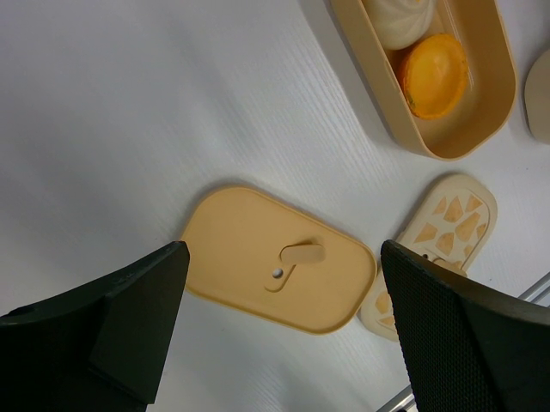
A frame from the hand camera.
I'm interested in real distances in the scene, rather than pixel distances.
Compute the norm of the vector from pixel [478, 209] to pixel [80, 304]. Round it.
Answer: Best guess: 0.37 meters.
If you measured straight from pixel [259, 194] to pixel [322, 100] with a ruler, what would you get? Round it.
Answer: Just about 0.09 meters.
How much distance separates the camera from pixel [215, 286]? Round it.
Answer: Approximately 0.28 meters.
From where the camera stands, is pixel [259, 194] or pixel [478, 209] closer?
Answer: Looks like pixel [259, 194].
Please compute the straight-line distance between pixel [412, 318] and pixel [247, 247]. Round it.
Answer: Straight line: 0.18 meters.
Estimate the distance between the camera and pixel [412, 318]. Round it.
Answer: I'd estimate 0.11 meters.
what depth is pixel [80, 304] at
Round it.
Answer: It's 0.08 meters away.
